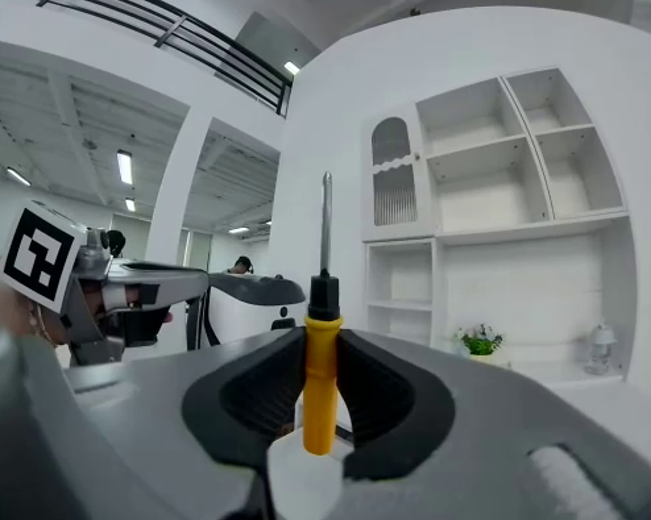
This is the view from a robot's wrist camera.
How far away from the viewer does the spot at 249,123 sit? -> 5.0 ft
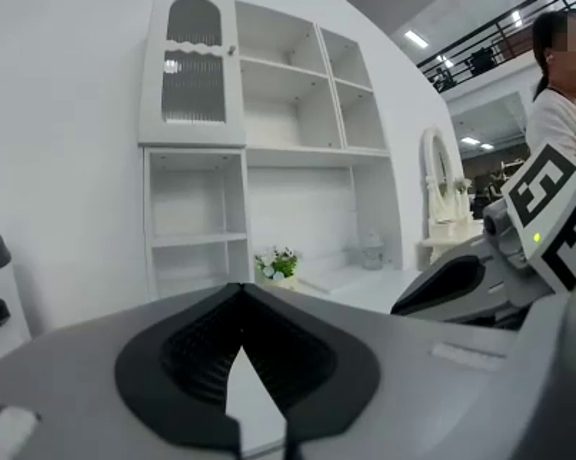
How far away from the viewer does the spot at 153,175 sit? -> 2.0 ft
